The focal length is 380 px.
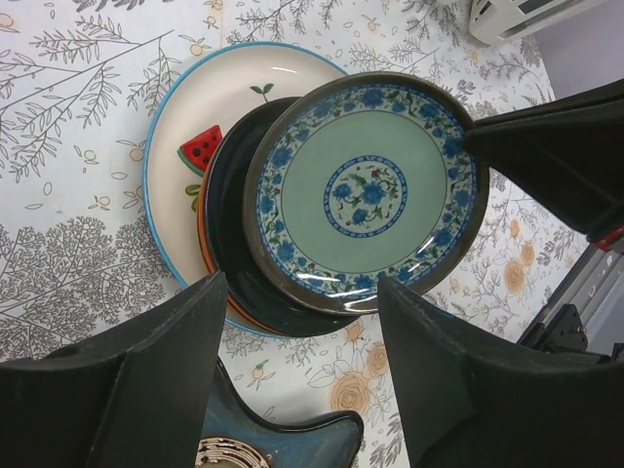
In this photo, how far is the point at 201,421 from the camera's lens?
0.383 feet

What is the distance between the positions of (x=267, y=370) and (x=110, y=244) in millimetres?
137

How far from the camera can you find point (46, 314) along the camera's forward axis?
210mm

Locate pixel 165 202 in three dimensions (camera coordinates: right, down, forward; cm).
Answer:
(-8.2, -2.1, 22.5)

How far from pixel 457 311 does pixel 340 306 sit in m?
0.192

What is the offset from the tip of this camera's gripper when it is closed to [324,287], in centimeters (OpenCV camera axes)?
(1.4, 1.5, 10.3)

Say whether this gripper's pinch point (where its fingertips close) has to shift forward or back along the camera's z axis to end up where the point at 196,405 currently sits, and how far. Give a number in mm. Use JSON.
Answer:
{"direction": "back", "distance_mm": 39}

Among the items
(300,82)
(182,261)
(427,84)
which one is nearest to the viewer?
(427,84)

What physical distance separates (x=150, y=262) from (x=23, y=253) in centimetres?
6.6

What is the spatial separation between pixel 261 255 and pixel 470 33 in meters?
0.385

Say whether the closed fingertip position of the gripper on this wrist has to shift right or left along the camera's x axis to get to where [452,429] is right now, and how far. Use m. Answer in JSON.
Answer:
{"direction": "right", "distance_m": 0.031}

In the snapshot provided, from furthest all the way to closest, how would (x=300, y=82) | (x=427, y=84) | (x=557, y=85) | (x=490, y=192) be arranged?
1. (x=557, y=85)
2. (x=490, y=192)
3. (x=300, y=82)
4. (x=427, y=84)

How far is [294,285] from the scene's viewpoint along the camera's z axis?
0.241m

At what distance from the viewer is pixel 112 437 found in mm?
64

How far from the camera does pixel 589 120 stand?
0.174 m

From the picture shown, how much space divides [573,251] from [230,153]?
1.706ft

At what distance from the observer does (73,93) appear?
0.225 metres

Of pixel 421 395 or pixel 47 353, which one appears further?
pixel 47 353

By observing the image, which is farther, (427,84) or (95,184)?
(95,184)

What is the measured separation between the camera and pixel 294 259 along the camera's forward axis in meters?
0.243

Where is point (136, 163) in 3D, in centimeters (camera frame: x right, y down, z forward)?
(-10.6, -4.7, 24.1)

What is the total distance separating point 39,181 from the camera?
21.3 centimetres

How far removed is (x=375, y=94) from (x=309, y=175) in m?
0.058

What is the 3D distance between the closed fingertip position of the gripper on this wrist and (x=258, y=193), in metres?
0.083

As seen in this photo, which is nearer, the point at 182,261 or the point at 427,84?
the point at 427,84

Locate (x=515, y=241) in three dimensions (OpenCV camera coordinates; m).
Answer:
(0.250, 0.004, 0.449)

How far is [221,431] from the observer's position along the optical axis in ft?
0.797
